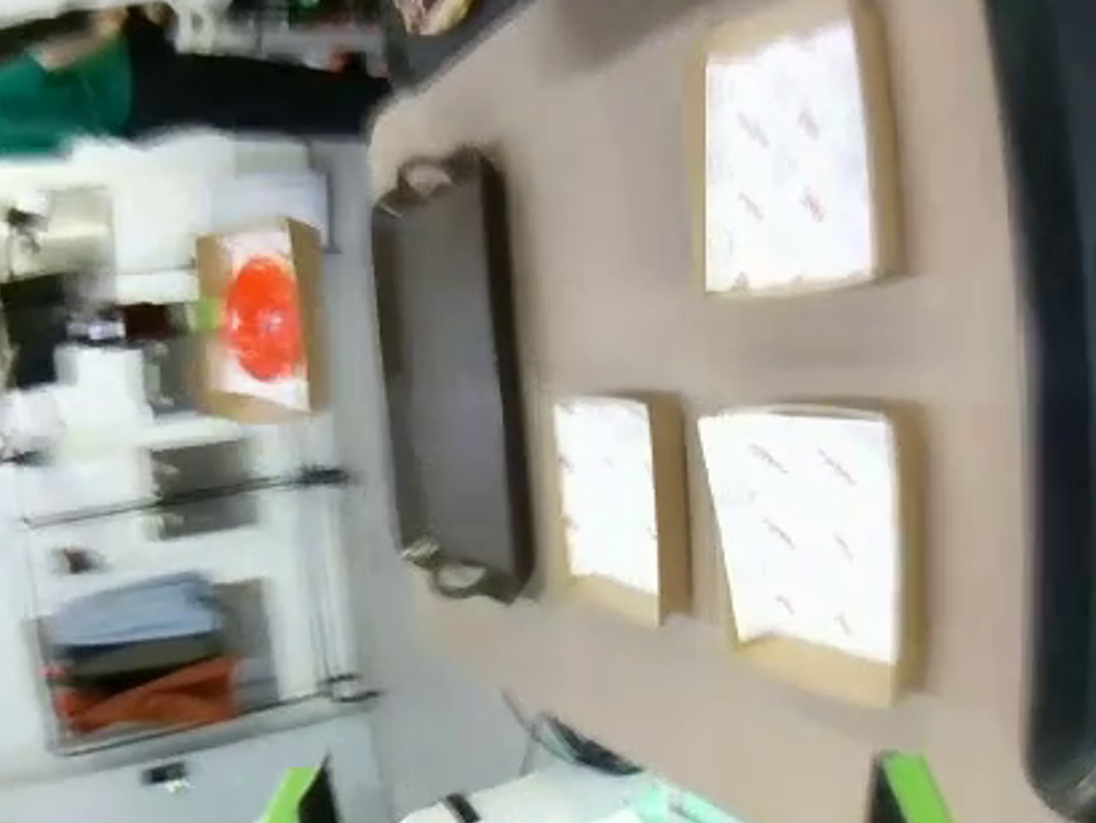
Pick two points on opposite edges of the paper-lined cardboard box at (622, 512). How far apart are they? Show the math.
Real size ≈ 15.1 cm
Edge pixels: (618, 398), (627, 617)
Size in pixels = sqrt((627 - 618)^2 + (617 - 398)^2) = 219 px
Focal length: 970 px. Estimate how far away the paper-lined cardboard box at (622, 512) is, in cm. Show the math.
Distance from the camera = focal length * real size / size in pixels = 970 * 15.1 / 219 = 66.9 cm
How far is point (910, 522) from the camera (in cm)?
45.1
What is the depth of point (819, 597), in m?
0.521
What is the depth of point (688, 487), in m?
0.612
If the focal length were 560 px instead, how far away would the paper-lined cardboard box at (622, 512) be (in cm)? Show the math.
Distance from the camera = focal length * real size / size in pixels = 560 * 15.1 / 219 = 38.6 cm
